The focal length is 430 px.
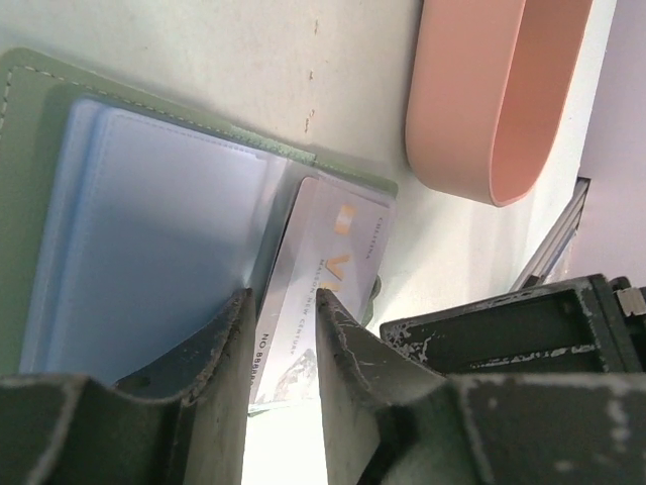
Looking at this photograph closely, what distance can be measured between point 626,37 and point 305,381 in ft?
1.92

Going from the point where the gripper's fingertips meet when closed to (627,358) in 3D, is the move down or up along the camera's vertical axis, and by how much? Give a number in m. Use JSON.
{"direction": "down", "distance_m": 0.020}

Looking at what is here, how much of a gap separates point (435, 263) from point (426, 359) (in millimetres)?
112

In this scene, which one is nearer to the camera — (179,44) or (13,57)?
(13,57)

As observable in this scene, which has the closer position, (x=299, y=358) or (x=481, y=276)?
(x=299, y=358)

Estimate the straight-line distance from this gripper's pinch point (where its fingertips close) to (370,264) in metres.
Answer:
0.05

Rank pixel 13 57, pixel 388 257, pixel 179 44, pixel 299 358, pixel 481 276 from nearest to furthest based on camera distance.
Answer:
pixel 13 57, pixel 179 44, pixel 299 358, pixel 388 257, pixel 481 276

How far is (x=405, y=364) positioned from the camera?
0.08 metres

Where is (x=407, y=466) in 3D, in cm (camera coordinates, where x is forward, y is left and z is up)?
(4.8, -0.9, -2.5)

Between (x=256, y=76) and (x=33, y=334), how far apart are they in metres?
0.09

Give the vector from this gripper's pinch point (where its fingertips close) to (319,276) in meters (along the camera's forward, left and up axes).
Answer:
(0.012, -0.012, 0.006)

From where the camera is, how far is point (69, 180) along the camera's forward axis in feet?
0.29

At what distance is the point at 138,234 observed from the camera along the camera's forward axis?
10.1cm

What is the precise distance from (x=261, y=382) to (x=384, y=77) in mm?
130

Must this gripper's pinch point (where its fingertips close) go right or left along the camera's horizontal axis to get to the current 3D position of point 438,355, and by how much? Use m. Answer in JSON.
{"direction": "right", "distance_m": 0.061}

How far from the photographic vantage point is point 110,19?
9.2 centimetres

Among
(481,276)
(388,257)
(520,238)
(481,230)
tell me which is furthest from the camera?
(520,238)

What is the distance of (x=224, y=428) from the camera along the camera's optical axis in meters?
0.08

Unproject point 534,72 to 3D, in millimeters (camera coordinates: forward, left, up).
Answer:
(245, -114, 93)

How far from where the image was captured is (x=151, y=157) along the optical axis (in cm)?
9.7

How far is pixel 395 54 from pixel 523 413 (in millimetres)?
174

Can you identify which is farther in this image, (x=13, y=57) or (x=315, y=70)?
(x=315, y=70)

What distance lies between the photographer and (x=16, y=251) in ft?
0.29

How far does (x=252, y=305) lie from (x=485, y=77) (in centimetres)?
12.1

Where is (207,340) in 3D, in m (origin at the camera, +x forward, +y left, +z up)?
(0.094, 0.026, -0.022)

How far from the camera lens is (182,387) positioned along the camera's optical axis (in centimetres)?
6.7

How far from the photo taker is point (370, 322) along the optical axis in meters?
0.24
